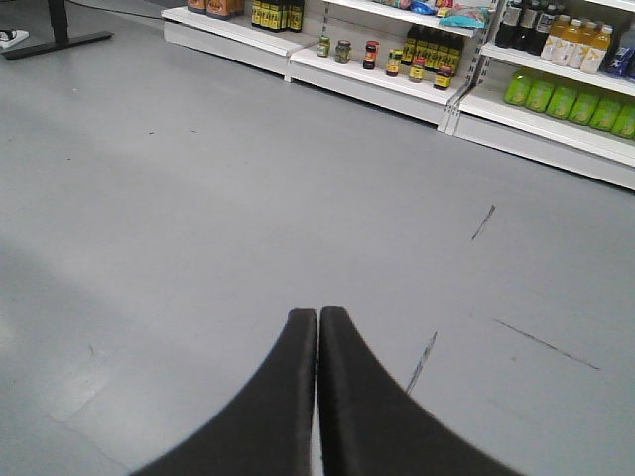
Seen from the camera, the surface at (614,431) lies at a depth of 119 centimeters.
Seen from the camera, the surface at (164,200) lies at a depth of 171 centimeters.
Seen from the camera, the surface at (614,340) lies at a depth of 145 centimeters.
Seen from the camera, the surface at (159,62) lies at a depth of 278 centimeters.
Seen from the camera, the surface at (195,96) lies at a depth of 247 centimeters.
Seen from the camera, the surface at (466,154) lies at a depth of 235 centimeters.
